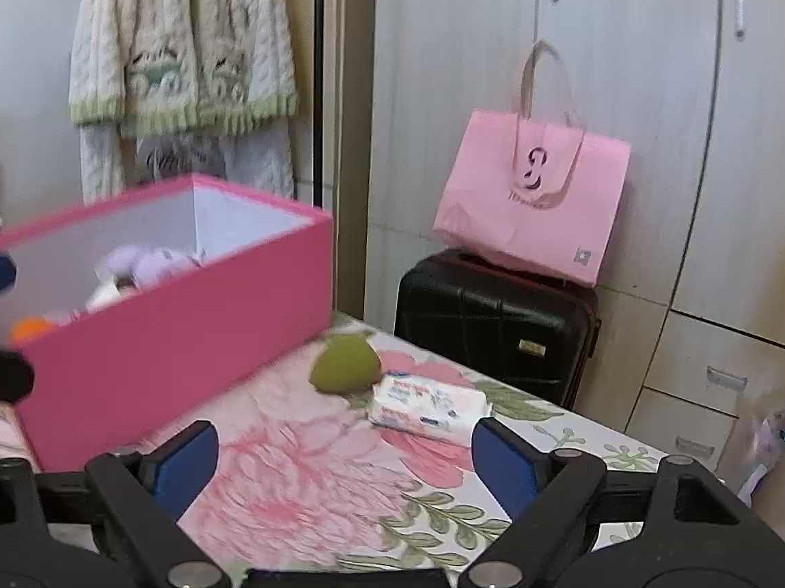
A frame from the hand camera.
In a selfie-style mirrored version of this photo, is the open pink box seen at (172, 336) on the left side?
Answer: no
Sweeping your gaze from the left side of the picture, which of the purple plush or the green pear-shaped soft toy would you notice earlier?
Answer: the purple plush
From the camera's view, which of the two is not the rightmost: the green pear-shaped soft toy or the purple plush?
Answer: the purple plush
